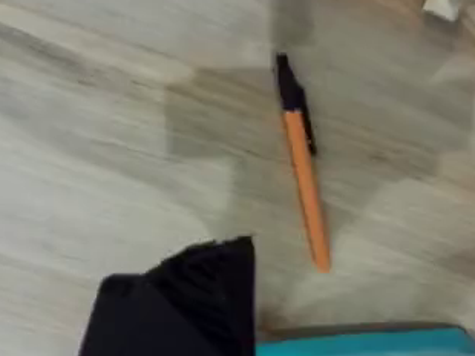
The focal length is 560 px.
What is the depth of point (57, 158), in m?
0.334
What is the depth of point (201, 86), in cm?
32.7
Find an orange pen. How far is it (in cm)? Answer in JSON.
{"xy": [290, 91], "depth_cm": 32.5}
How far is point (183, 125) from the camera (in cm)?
33.4
